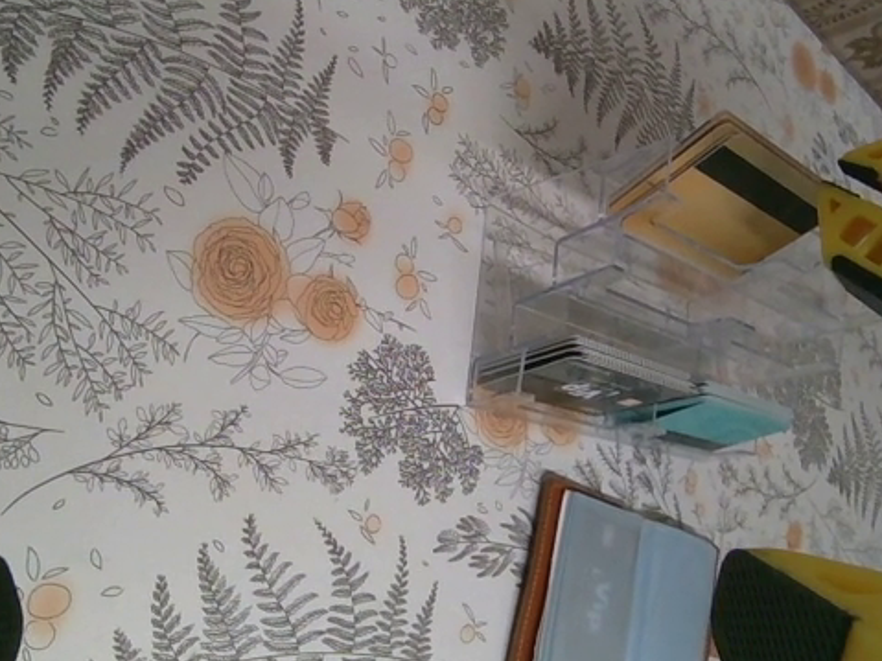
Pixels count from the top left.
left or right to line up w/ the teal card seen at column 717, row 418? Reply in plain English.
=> For alignment with the teal card seen at column 717, row 418, the direction of travel is right.
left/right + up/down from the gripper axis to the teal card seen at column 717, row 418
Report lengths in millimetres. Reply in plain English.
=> In the gripper's own frame, pointing the fingers straight at the teal card seen at column 717, row 418 calls for a shift of 185 millimetres right and 131 millimetres down.
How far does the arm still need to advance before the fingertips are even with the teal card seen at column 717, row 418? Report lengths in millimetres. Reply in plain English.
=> The approach-axis offset between the TCP and the teal card seen at column 717, row 418 is 238 millimetres.
